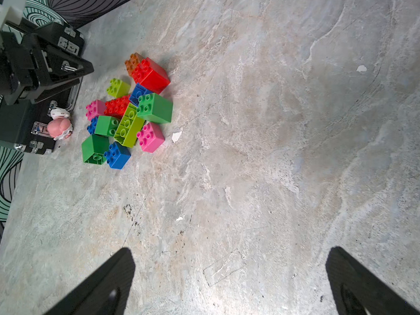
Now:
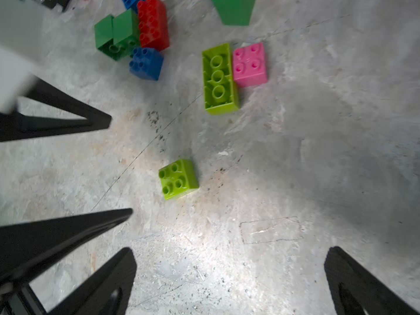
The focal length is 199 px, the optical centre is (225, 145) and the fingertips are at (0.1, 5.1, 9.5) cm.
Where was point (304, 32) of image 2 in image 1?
[206, 113]
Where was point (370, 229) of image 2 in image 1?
[283, 237]
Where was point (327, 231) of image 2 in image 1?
[259, 251]
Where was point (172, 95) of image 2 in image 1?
[137, 187]
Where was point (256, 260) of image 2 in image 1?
[221, 296]
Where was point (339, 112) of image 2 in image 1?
[241, 160]
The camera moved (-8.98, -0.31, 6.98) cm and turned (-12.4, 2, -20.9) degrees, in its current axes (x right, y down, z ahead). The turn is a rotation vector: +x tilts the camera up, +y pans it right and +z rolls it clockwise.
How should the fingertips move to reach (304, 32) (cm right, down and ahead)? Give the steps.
In image 1: (206, 113)
Lens distortion: small
Corrected for the turn = (206, 113) rotated by (12.4, -2, 20.9) degrees = (219, 61)
Disparity in x = 219 − 304 = -85 px
Pixels from centre = 219 − 225 = -6 px
Depth = (focal length × move right − pixels from centre × move ahead) ÷ disparity = (199 × (-8.98) − (-6) × 6.98) ÷ (-85) = (-1787.02 − (-41.88)) ÷ (-85) = -1745.14 ÷ (-85) = 20.5 cm
Right of the camera ≈ 8.2 cm
Down from the camera ≈ -10.9 cm
Offset = (right, down, depth) − fingertips = (8.2, -10.9, 20.5) − (0.1, 5.1, 9.5) = (8.1, -16.0, 11.0) cm
If I closed now, would that point be between the fingertips? no
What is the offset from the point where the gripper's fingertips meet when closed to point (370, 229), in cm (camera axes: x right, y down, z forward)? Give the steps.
In image 1: (283, 237)
Lens distortion: small
Corrected for the turn = (283, 237) rotated by (12.4, -2, 20.9) degrees = (245, 201)
Disparity in x = 245 − 370 = -125 px
Pixels from centre = 245 − 225 = 20 px
Depth = (focal length × move right − pixels from centre × move ahead) ÷ disparity = (199 × (-8.98) − 20 × 6.98) ÷ (-125) = (-1787.02 − 139.6) ÷ (-125) = -1926.62 ÷ (-125) = 15.4 cm
Right of the camera ≈ 11.3 cm
Down from the camera ≈ 6.0 cm
Offset = (right, down, depth) − fingertips = (11.3, 6.0, 15.4) − (0.1, 5.1, 9.5) = (11.2, 0.9, 5.9) cm
If I closed now, would that point be between the fingertips? no
